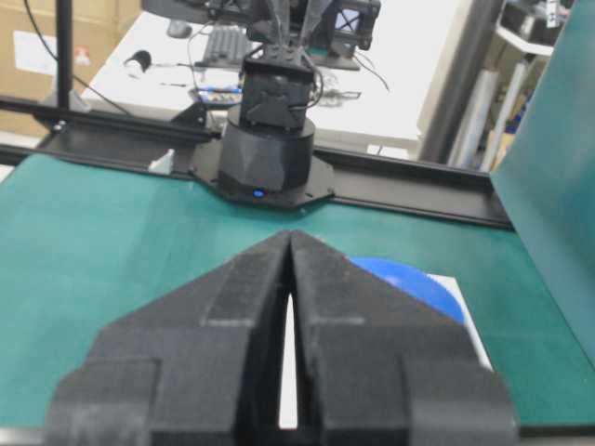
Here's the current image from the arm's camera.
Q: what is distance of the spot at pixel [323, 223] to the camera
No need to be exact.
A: 74 centimeters
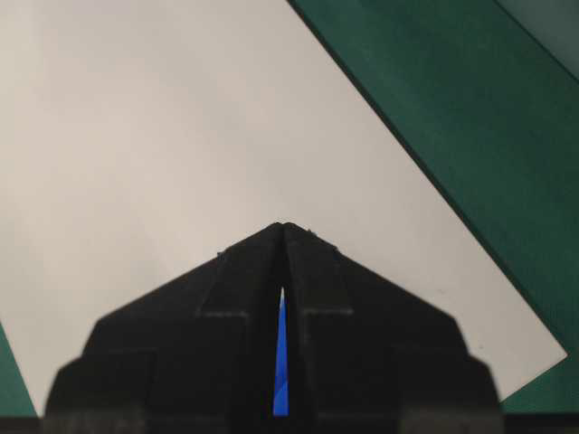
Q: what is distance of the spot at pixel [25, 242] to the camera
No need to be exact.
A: 31 centimeters
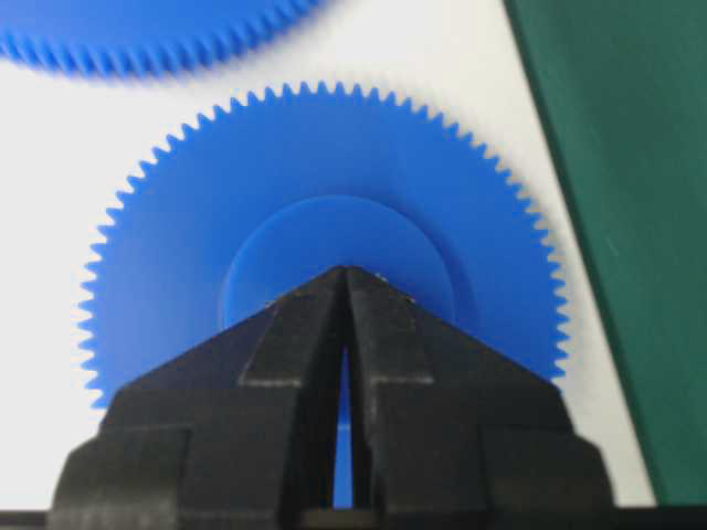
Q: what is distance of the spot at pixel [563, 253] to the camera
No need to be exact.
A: 20 centimeters
